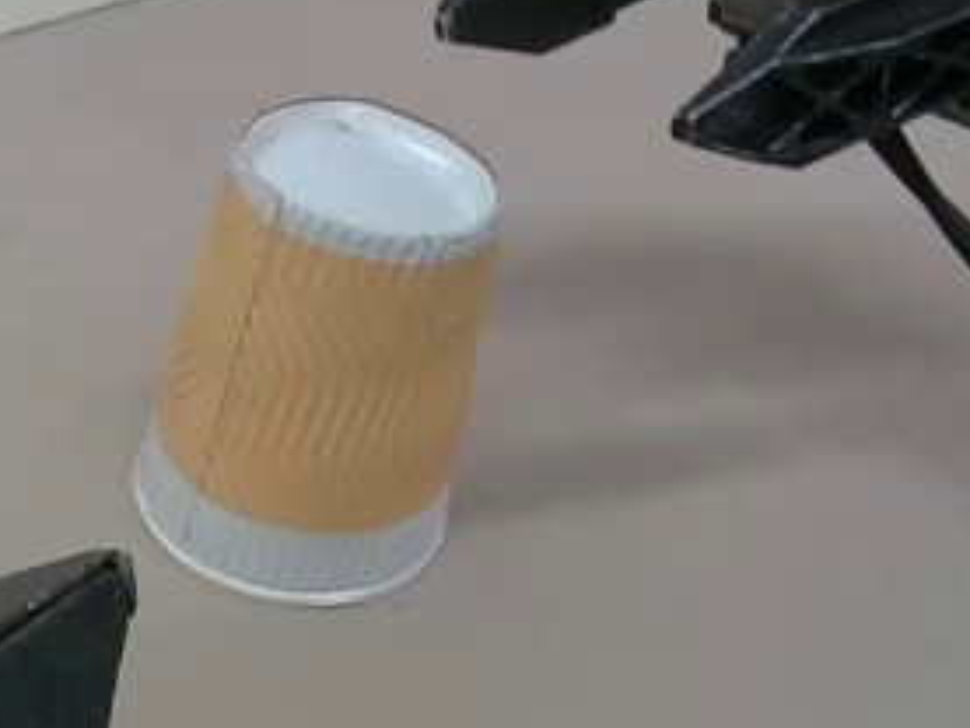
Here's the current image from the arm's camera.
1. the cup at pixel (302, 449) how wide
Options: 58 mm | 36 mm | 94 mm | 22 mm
58 mm
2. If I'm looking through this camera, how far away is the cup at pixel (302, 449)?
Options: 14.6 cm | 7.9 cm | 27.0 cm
27.0 cm
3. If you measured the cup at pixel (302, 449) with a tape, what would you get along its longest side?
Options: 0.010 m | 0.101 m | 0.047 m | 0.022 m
0.101 m
